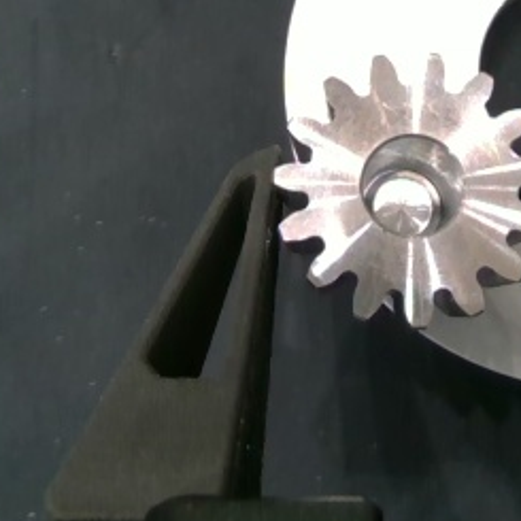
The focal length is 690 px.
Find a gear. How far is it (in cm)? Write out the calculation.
Pixel: (415, 173)
Edges: (409, 87), (418, 327)
Apparent size = sqrt((418 - 409)^2 + (327 - 87)^2) = 240 px
Real size: about 3.6 cm
Depth = focal length * real size / apparent size = 690 * 3.6 / 240 = 10.3 cm
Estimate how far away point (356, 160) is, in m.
0.103
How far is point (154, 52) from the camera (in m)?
0.168
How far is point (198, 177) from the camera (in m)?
0.165
